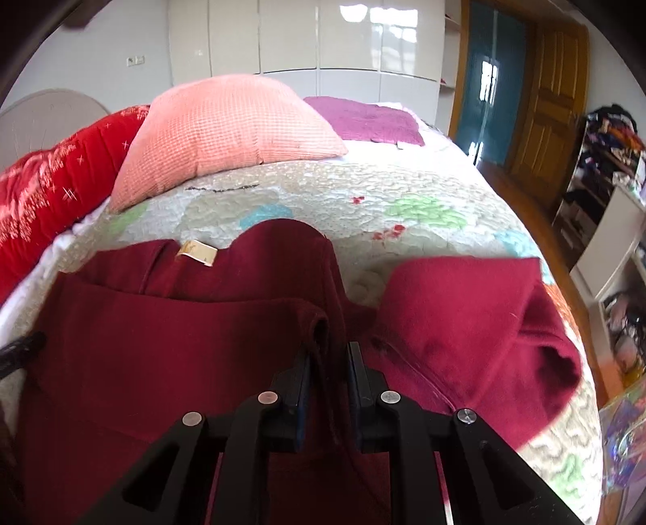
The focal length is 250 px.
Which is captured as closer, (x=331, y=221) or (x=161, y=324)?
(x=161, y=324)

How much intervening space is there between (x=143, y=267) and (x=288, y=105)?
326 mm

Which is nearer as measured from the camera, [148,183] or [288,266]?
[288,266]

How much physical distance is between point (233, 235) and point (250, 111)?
228 mm

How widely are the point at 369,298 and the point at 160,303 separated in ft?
0.54

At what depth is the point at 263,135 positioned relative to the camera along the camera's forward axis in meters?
0.33

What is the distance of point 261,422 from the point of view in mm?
65

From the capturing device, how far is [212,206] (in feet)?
0.92

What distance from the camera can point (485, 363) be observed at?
0.12m

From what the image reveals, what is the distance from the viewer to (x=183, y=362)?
13.8cm

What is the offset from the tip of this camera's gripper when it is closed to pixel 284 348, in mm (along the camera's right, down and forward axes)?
(-23, -3, 2)

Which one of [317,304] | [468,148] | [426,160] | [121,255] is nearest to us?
[317,304]

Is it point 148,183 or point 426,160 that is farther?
point 426,160

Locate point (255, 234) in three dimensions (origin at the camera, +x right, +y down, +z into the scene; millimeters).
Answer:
(-53, -40, 182)

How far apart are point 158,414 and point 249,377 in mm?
68

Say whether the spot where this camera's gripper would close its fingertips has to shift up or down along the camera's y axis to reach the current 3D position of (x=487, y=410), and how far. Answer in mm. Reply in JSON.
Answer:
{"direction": "down", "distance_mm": 34}

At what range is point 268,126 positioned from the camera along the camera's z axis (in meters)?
0.32

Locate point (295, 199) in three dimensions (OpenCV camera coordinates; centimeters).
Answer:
(-3.4, -10.4, 28.3)

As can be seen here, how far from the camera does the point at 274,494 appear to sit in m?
0.09

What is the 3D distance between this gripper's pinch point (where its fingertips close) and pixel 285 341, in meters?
0.02

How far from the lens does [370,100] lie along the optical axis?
1.37 meters

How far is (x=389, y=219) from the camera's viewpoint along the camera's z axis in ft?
0.80

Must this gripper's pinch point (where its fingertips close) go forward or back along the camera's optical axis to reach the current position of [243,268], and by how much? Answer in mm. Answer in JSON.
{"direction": "forward", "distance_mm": 55}

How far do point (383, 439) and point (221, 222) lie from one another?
0.859 feet

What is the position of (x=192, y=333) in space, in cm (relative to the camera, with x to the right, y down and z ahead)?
(-9.0, 3.2, 15.2)

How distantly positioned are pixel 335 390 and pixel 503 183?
8.762 ft

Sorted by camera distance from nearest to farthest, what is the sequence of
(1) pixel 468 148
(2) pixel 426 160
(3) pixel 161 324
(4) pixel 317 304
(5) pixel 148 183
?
1. (4) pixel 317 304
2. (3) pixel 161 324
3. (5) pixel 148 183
4. (2) pixel 426 160
5. (1) pixel 468 148
